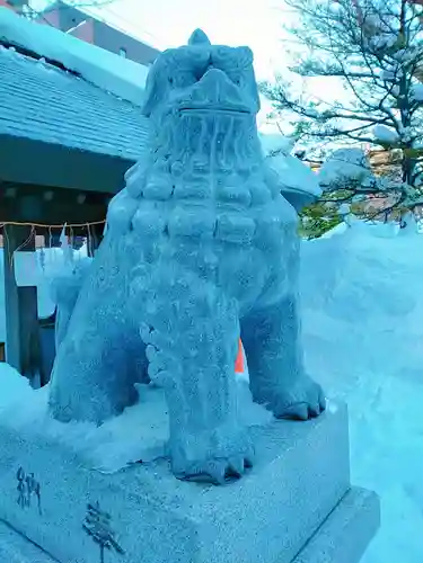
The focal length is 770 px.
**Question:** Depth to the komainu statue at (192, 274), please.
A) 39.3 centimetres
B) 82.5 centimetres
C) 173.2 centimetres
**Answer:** C)

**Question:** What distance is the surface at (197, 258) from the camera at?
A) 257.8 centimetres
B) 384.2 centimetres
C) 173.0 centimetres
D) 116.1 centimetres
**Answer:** C)

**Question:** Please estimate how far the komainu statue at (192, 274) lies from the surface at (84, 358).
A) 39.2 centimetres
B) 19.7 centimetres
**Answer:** A)

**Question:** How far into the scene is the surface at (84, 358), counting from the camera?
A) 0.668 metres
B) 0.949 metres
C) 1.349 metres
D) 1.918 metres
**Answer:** D)

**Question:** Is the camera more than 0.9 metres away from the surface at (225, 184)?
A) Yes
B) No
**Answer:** A)

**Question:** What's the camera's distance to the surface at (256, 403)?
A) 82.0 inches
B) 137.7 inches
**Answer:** A)

